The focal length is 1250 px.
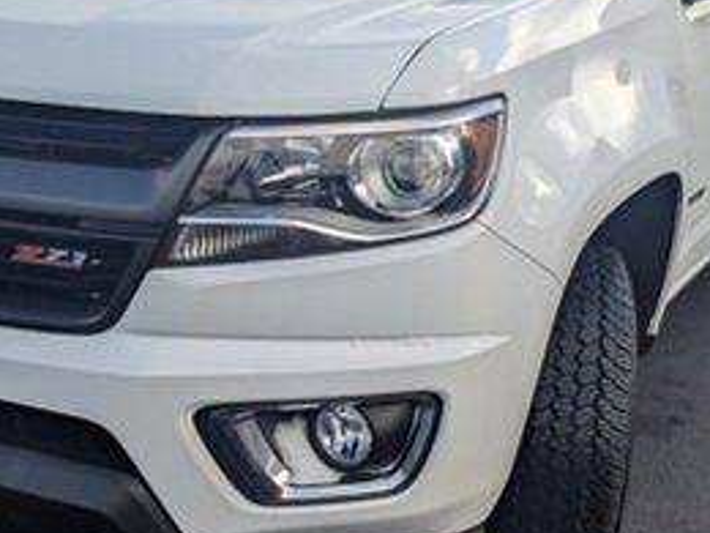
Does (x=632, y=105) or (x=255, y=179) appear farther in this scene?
(x=632, y=105)

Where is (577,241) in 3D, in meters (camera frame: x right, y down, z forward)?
(0.39, -0.04, 2.19)

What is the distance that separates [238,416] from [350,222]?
1.10 ft

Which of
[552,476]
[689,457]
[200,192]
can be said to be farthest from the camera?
[689,457]

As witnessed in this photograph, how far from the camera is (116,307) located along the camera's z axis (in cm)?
188

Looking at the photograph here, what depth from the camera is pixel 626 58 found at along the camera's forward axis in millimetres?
2562

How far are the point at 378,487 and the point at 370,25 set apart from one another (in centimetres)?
74

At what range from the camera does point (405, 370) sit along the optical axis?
73.7 inches

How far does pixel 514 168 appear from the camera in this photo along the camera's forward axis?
79.6 inches

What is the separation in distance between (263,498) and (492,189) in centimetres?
60

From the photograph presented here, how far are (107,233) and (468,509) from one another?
2.39ft

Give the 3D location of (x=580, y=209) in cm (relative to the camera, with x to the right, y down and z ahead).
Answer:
(39, -10, 218)

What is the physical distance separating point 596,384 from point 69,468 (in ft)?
3.23

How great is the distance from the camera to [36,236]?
1919 millimetres

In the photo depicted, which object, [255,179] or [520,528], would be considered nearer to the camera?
[255,179]

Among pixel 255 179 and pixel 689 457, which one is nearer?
pixel 255 179

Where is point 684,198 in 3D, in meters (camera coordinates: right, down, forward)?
(0.76, -0.16, 2.94)

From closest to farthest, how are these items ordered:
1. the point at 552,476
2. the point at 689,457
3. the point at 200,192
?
1. the point at 200,192
2. the point at 552,476
3. the point at 689,457

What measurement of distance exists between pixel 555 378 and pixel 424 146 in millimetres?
608

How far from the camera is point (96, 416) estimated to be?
1.85 meters

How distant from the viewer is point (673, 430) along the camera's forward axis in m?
3.96

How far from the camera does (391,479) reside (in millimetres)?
1940

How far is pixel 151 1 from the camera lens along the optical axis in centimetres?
213
